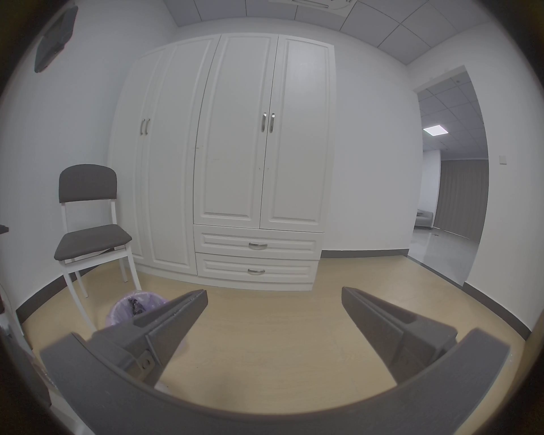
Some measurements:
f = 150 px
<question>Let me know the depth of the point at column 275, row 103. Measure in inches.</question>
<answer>Approximately 27.5 inches.</answer>
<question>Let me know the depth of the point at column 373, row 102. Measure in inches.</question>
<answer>Approximately 45.9 inches.</answer>
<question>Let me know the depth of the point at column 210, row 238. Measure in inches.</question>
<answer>Approximately 33.1 inches.</answer>
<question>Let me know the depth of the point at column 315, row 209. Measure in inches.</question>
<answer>Approximately 33.1 inches.</answer>
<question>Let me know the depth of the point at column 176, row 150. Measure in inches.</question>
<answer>Approximately 28.3 inches.</answer>
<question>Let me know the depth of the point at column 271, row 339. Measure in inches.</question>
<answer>Approximately 22.6 inches.</answer>
